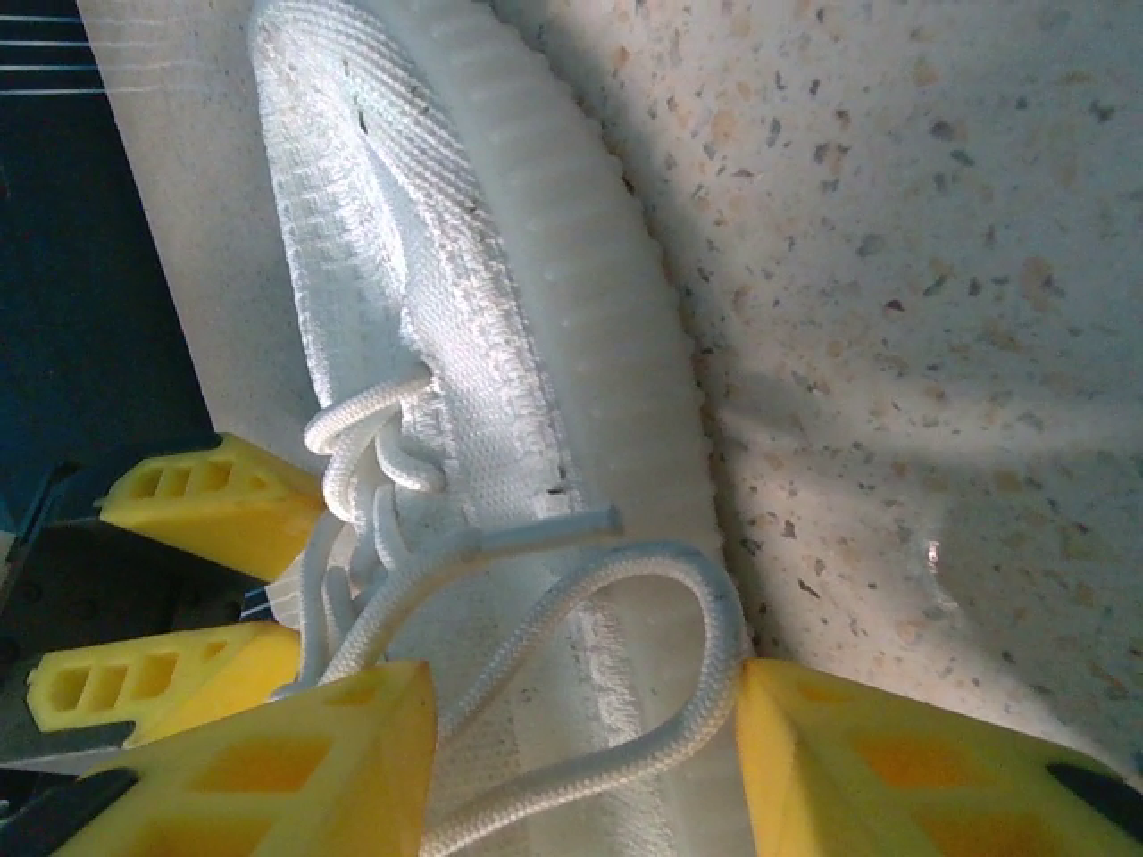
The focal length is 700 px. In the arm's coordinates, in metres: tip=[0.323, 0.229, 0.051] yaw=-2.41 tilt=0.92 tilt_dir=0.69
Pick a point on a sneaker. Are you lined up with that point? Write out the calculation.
Sneaker: at (497, 349)
Going straight down, the gripper lands at: (784, 578)
Gap right in the image ≈ -0.039 m
Gap up in the image ≈ 0.036 m
Image right, in the arm's axes = (cos(yaw), sin(yaw)) = (cos(-2.41), sin(-2.41)) = (-0.744, -0.668)
Image up, in the arm's axes = (-sin(yaw), cos(yaw)) = (0.668, -0.744)
Move = gap right * image right + gap up * image up = -0.039 * (-0.744, -0.668) + 0.036 * (0.668, -0.744) = (0.053, -0.001) m
New position = tip + move = (0.323, 0.229) + (0.053, -0.001) = (0.376, 0.228) m
Length of the move = sqrt(0.053^2 + (-0.001)^2) = 0.053 m
Lined up (within 0.02 m)? 0.053 >= 0.02, so no
